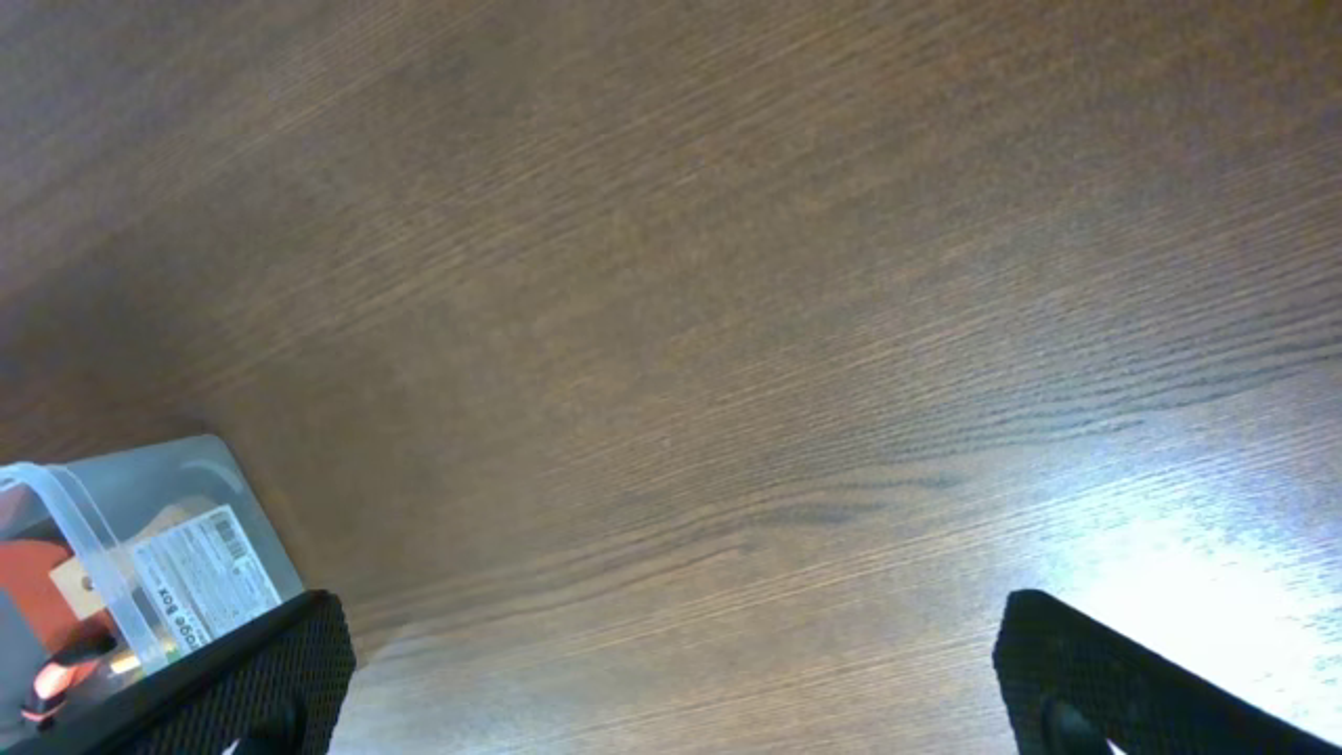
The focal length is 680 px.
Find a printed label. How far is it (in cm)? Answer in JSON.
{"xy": [206, 584], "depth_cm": 31.9}
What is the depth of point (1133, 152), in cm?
26.5
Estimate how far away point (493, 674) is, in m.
0.368
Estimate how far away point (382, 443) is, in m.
0.357
